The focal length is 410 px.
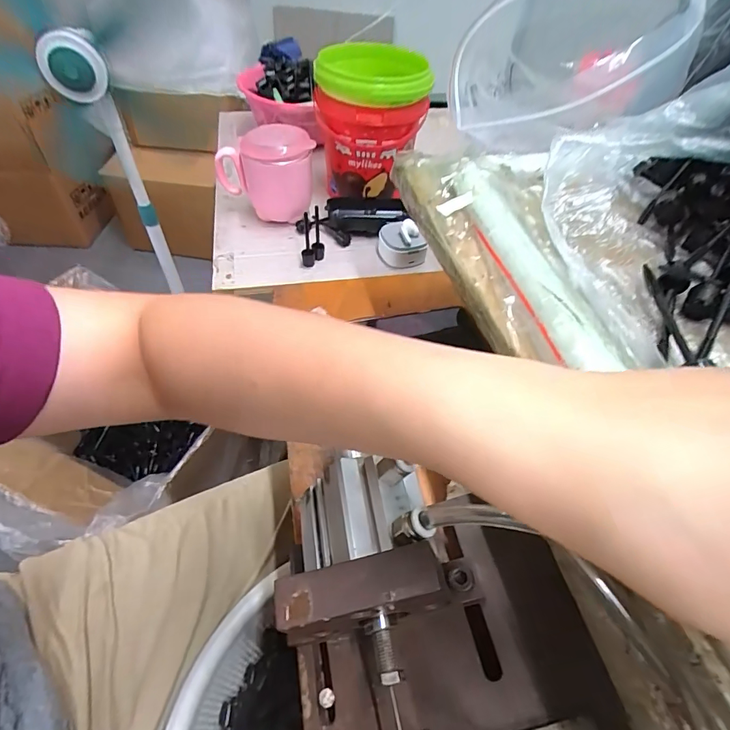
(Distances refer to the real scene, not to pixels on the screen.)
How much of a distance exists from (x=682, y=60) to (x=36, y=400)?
53.2cm

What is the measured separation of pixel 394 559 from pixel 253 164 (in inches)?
17.34

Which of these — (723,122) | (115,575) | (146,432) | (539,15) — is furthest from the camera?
(146,432)

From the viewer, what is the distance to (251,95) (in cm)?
58.6

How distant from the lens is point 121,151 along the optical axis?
0.95m

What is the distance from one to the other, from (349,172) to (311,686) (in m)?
0.50

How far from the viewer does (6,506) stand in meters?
0.56

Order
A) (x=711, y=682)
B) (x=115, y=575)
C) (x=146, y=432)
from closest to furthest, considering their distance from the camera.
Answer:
1. (x=711, y=682)
2. (x=115, y=575)
3. (x=146, y=432)

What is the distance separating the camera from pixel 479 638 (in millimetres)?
208

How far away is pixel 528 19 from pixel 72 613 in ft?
2.28

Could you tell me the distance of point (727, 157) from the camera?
0.23 metres

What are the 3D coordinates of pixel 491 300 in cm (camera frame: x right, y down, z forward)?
(7.1, -3.6, 23.2)

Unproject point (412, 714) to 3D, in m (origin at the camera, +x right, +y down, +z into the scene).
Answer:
(0.023, 0.166, 0.197)

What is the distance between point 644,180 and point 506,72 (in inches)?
11.13

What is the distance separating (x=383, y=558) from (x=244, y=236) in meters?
0.43

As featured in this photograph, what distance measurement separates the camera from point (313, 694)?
8.39 inches

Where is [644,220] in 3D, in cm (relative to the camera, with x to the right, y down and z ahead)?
(19.0, -9.8, 28.1)

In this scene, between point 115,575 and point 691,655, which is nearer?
point 691,655

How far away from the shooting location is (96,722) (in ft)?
1.02

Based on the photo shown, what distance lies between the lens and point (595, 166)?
0.831 ft

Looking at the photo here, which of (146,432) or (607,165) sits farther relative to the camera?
(146,432)

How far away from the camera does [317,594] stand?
0.17 m

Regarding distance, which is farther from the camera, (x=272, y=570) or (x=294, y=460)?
(x=272, y=570)
